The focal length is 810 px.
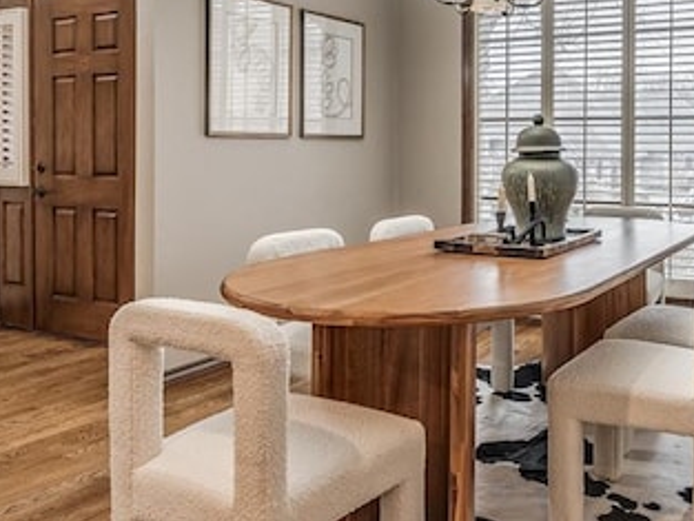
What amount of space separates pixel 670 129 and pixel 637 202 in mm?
454

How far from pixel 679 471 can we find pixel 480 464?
68 cm

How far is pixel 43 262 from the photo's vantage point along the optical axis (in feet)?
16.6

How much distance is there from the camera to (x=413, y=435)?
1839 millimetres

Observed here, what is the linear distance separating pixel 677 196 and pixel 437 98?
1641 millimetres

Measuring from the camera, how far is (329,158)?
15.6 feet

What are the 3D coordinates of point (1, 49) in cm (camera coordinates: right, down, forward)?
(-202, -127, 512)

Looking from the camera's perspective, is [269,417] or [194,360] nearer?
[269,417]

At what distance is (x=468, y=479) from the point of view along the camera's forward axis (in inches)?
81.7

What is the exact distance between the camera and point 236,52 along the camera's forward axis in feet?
13.3

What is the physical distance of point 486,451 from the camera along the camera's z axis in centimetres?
301

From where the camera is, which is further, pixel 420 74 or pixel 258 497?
pixel 420 74

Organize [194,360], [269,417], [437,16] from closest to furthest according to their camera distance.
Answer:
[269,417]
[194,360]
[437,16]

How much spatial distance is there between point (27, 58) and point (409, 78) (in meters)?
2.24

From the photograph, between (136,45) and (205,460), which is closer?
(205,460)

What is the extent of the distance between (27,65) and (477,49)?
2642mm

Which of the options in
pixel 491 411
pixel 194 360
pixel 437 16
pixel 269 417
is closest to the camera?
pixel 269 417

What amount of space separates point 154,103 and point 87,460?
1.50 metres

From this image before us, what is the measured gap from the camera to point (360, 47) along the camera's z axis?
16.0ft

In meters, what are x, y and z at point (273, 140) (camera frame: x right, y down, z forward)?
(-0.37, -0.64, 4.36)

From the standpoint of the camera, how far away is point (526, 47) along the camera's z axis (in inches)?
186

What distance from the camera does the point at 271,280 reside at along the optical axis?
2.10 meters

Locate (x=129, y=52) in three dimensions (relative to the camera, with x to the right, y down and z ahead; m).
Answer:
(-1.12, -1.10, 4.40)
